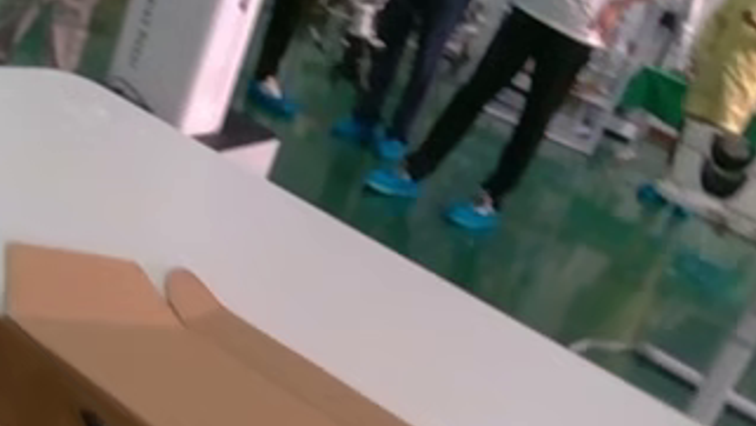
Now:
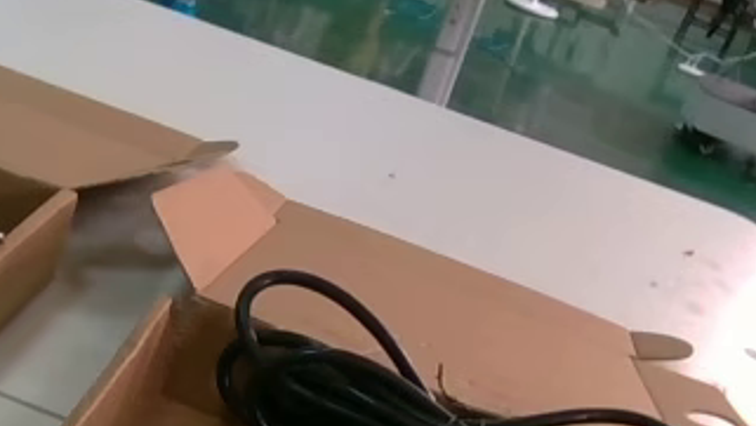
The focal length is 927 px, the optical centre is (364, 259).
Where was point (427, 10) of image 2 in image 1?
[711, 273]
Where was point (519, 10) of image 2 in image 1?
out of view
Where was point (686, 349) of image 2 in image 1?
out of view
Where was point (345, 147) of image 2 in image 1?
out of view
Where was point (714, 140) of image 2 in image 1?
out of view
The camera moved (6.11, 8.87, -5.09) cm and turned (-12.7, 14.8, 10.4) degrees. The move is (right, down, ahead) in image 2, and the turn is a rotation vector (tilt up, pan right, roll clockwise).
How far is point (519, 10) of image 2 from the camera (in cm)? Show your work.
In image 1: out of view, so can't triangulate
Depth by eye ≈ 402.3 cm
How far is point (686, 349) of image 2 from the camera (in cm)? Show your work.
In image 1: out of view, so can't triangulate
Depth by eye ≈ 55.9 cm
